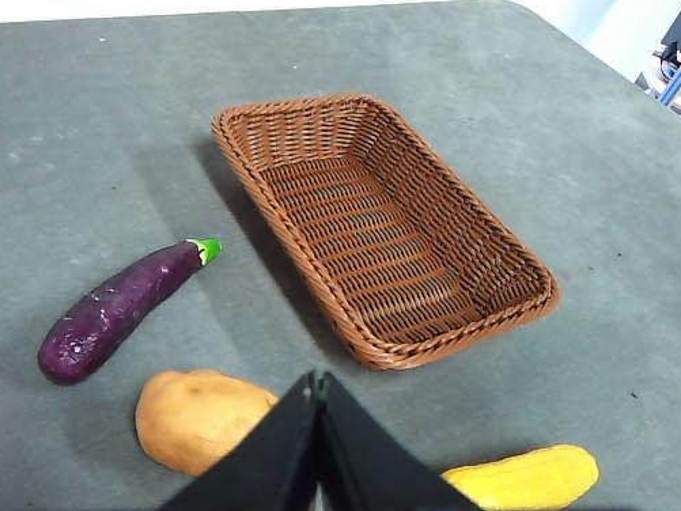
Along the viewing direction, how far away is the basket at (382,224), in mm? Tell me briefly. About 579 mm.
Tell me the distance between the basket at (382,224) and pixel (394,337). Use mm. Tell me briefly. My estimate is 131 mm.
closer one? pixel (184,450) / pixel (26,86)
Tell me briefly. Closer: pixel (184,450)
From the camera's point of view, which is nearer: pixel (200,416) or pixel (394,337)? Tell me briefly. Pixel (200,416), by the look of it.
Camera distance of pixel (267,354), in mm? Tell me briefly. Close to 455 mm.
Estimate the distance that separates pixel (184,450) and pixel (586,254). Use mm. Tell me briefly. Roughly 462 mm in a straight line.
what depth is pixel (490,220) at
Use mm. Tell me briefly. Maybe 530 mm.
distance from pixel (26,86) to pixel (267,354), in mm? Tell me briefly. Just about 372 mm.
